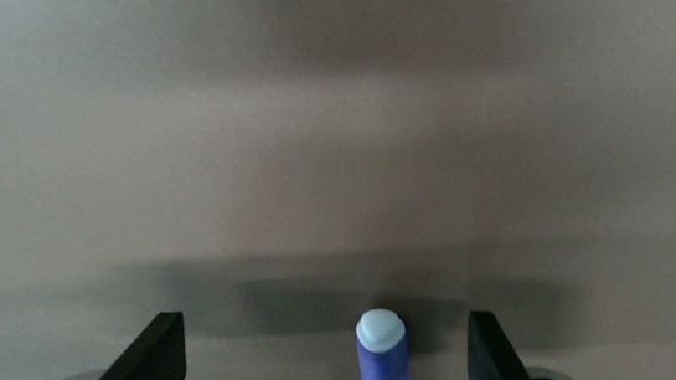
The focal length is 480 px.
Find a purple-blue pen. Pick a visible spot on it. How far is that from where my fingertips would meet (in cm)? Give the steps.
Where the fingertips would meet: pixel (327, 322), depth ≈ 16.4 cm
Purple-blue pen: pixel (382, 347), depth ≈ 14.4 cm
Forward = object depth - fingertip depth = 14.4 - 16.4 = -2.0 cm
Right of the fingertips ≈ 1.8 cm
Down from the fingertips ≈ 0.0 cm
Distance = √(forward² + right² + down²) = √((-2.0)² + 1.8² + 0.0²) = 2.7 cm
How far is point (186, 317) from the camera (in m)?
0.16
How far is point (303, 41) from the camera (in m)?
0.12
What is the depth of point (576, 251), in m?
0.14
